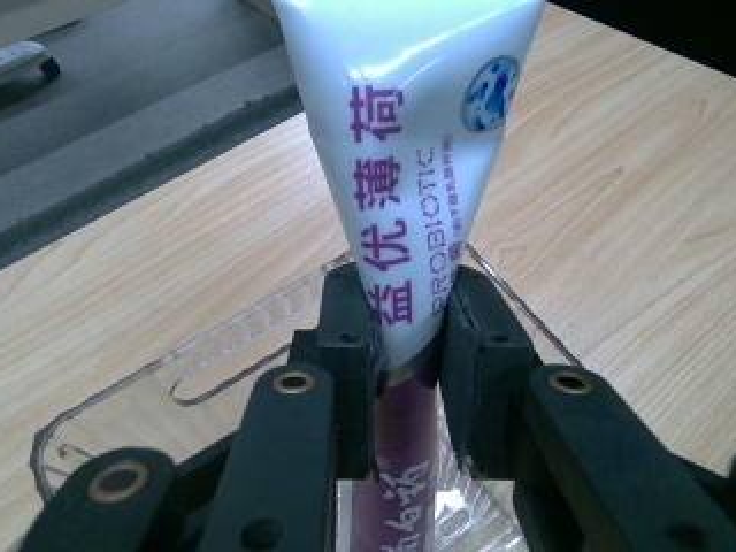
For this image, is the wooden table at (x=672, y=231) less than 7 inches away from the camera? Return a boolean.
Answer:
False
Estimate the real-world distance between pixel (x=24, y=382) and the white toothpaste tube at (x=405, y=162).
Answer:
About 9.7 inches
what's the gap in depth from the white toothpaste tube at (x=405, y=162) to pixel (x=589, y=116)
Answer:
About 10.2 inches
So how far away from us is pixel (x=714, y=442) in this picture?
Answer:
About 8.2 inches
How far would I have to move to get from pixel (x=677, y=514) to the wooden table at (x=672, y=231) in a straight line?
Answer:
About 10.5 inches
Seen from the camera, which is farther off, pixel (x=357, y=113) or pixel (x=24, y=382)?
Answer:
Pixel (x=24, y=382)
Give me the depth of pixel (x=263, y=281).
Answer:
About 10.5 inches
